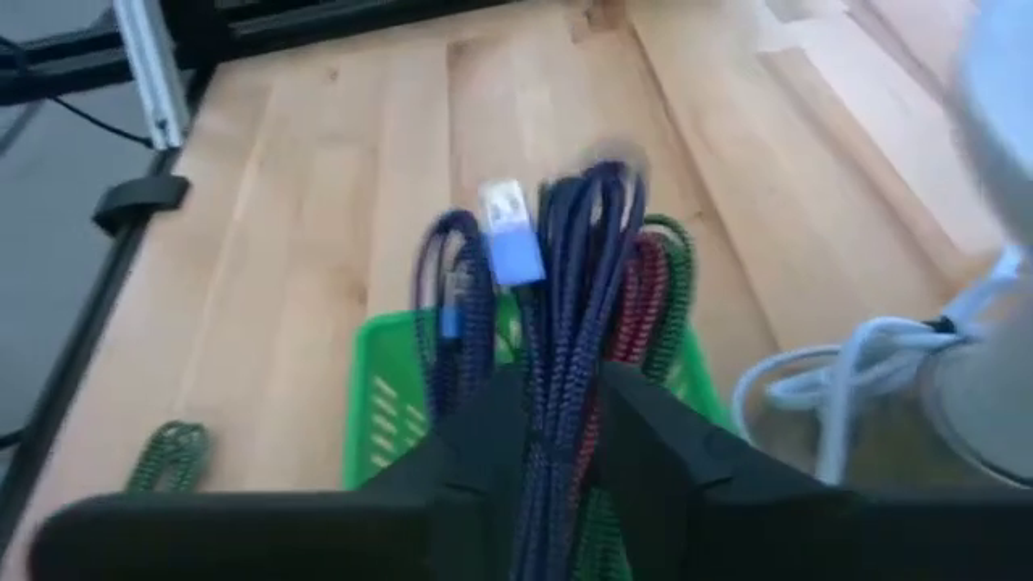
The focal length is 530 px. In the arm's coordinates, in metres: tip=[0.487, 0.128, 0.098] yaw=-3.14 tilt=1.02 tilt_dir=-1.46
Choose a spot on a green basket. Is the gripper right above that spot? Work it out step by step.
Green basket: pixel (389, 425)
Spot straight below the gripper: (570, 425)
Offset right in the picture ≈ -0.064 m
Offset up in the picture ≈ 0.022 m
Picture right, in the arm's axes = (cos(yaw), sin(yaw)) = (cos(-3.14), sin(-3.14)) = (-1.000, -0.002)
Picture up, in the arm's axes = (-sin(yaw), cos(yaw)) = (0.002, -1.000)
Move = offset right × picture right + offset up × picture up = -0.064 × (-1.000, -0.002) + 0.022 × (0.002, -1.000) = (0.064, -0.022) m
Target = tip + move = (0.487, 0.128) + (0.064, -0.022) = (0.551, 0.106) m
Distance to move = √(0.064² + (-0.022)²) = 0.068 m
Lined up (within 0.02 m)? 0.068 ≥ 0.02, so no
